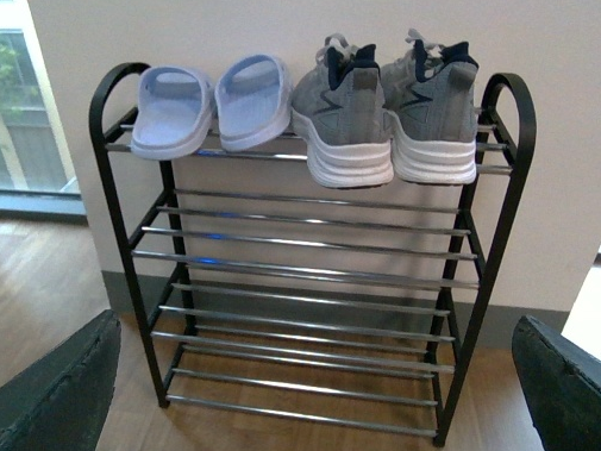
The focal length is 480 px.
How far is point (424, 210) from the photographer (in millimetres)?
751

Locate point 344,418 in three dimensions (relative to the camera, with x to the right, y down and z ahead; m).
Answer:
(0.078, 0.347, 0.857)

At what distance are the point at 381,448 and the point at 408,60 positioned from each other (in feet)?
2.115

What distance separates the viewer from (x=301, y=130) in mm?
520

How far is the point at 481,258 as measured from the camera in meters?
0.654

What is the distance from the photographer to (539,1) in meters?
0.565

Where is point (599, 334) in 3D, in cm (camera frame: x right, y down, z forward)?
(64.4, 23.7, 104.8)

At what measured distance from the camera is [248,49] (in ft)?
2.103

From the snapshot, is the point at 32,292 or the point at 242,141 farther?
the point at 32,292

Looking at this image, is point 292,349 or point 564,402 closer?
point 564,402

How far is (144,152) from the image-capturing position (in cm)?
55.6

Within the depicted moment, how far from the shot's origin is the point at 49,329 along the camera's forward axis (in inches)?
40.20

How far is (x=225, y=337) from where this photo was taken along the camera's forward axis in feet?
3.269

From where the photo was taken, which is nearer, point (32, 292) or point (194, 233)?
point (194, 233)

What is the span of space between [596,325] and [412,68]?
0.903 meters

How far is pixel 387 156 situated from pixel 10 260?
3.689ft

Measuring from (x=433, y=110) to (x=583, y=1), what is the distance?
0.267m

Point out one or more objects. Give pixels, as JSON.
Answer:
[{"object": "shoe rack", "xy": [308, 275]}]
